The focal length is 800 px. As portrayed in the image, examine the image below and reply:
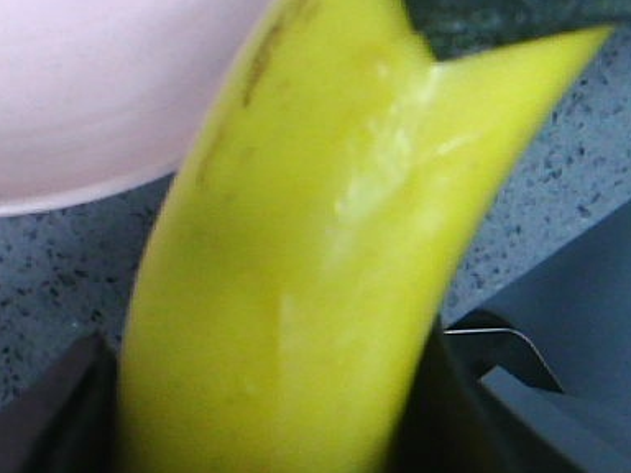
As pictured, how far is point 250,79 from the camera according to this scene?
0.094 m

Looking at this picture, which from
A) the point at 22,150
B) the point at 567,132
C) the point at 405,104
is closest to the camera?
the point at 405,104

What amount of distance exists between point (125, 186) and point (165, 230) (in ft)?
0.198

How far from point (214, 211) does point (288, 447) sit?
29mm

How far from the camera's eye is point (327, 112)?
3.58 inches

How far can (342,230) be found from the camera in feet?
0.299

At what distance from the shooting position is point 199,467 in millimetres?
98

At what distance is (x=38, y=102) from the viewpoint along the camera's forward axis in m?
0.177

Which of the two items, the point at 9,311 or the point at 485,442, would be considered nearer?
the point at 485,442

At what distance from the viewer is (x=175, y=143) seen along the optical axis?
0.169 m

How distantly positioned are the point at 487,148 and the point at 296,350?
3.2 centimetres

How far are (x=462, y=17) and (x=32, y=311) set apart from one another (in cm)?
12.4

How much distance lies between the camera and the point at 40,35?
18.0 cm

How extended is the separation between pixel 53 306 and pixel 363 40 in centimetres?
11.4

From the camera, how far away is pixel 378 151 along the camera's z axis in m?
0.091

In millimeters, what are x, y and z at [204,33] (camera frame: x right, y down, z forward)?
(-26, -47, 186)

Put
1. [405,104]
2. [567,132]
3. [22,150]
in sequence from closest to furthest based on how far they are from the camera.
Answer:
[405,104] → [22,150] → [567,132]

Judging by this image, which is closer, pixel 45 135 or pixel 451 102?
pixel 451 102

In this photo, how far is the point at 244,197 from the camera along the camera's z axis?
0.302 feet

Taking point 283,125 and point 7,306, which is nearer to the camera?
point 283,125

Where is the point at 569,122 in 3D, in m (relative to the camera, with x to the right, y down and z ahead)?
(0.064, -0.029, 0.209)

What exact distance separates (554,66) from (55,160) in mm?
111

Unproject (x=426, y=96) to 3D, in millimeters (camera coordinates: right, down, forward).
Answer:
(12, -16, 90)
